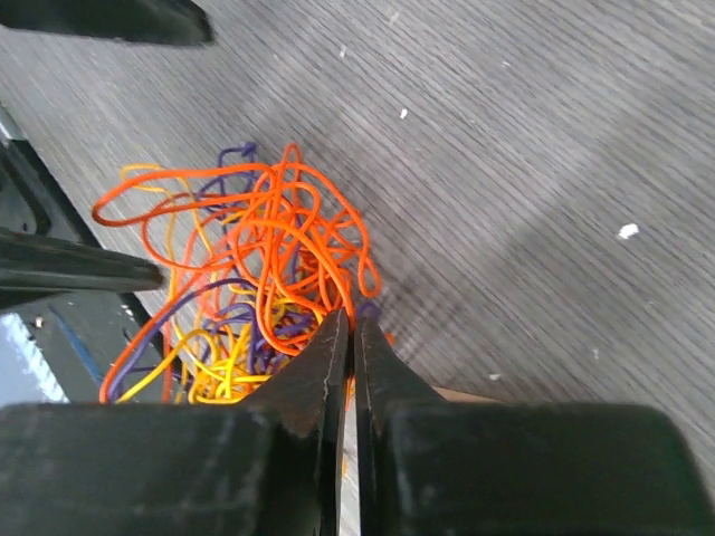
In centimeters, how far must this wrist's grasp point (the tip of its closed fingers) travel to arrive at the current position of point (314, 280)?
3.2

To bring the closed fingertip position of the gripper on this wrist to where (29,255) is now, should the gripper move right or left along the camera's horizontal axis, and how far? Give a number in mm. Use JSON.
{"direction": "left", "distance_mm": 74}

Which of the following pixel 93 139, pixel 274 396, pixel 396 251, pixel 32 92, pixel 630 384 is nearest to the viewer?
pixel 274 396

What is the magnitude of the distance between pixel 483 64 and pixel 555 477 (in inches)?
5.66

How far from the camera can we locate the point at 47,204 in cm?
30.4

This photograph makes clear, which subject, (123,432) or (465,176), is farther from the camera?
(465,176)

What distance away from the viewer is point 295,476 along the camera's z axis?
0.165 ft

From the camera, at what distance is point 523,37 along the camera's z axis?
142 millimetres

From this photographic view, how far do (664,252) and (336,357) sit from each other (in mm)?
95

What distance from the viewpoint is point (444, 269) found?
0.167 meters

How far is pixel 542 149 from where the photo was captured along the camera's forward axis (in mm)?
144

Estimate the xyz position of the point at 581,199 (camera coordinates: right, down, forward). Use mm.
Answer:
(65, -20, 140)

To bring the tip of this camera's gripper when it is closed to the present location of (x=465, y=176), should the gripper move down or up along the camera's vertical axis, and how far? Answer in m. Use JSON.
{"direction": "up", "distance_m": 0.047}

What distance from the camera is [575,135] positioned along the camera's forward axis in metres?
0.138

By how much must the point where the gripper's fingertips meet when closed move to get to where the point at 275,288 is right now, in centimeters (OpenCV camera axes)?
(-2.6, -1.0, 1.9)

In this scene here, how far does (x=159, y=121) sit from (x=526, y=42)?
0.577ft

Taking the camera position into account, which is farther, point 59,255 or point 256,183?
point 256,183

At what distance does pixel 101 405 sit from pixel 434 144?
144mm

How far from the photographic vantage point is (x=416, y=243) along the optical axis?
0.171 meters

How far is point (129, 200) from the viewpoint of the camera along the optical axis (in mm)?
260

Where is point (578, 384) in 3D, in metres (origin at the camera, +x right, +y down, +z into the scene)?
(0.068, 0.036, 0.148)

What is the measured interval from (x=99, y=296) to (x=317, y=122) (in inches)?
7.34

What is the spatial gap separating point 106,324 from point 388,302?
7.69 inches

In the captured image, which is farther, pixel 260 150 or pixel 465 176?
pixel 260 150

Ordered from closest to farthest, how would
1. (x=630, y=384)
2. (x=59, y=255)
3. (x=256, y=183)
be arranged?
(x=59, y=255) < (x=630, y=384) < (x=256, y=183)

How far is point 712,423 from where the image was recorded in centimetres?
13.0

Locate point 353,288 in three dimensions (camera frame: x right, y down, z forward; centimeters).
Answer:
(-0.1, 0.8, 18.6)
